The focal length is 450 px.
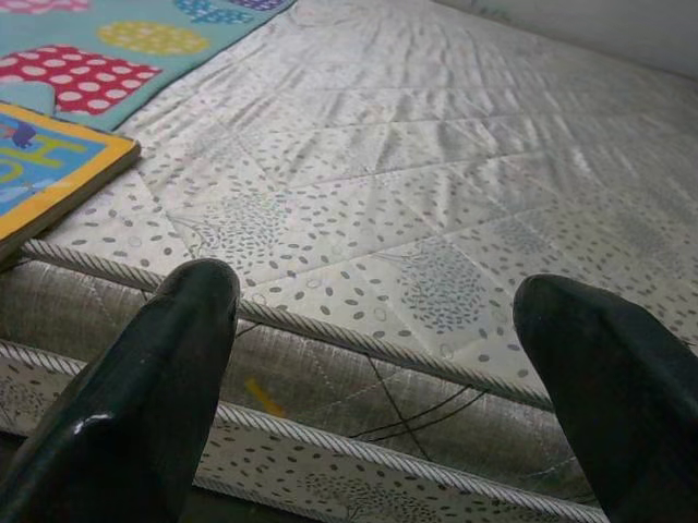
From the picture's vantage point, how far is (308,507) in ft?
1.195

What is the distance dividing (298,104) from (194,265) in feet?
1.536

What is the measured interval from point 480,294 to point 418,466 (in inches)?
5.11

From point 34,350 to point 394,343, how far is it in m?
0.229

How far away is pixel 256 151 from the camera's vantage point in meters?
0.420

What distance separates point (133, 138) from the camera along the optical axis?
39.3 centimetres

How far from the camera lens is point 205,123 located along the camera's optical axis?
17.30 inches

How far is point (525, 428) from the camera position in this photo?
27.3cm

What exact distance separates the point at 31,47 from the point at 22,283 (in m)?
0.353

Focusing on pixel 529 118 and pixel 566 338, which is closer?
pixel 566 338

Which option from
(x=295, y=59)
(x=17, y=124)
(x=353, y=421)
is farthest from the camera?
(x=295, y=59)

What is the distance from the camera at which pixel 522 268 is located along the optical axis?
37.3cm

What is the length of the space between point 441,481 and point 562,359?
24.0 cm

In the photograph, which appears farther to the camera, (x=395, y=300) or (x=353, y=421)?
(x=395, y=300)

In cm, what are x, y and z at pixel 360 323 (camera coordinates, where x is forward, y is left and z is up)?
(28.7, -0.4, -3.8)

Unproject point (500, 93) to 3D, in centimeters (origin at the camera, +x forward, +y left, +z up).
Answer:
(74.6, -24.5, 28.7)

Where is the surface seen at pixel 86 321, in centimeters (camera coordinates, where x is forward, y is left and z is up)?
(27.1, 16.4, -3.6)

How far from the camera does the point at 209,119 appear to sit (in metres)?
0.449

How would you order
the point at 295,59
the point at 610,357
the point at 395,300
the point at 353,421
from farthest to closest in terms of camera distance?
the point at 295,59
the point at 395,300
the point at 353,421
the point at 610,357

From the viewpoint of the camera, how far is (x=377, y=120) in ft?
1.763

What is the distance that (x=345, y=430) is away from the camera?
28.2 centimetres

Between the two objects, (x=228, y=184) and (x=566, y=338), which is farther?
(x=228, y=184)
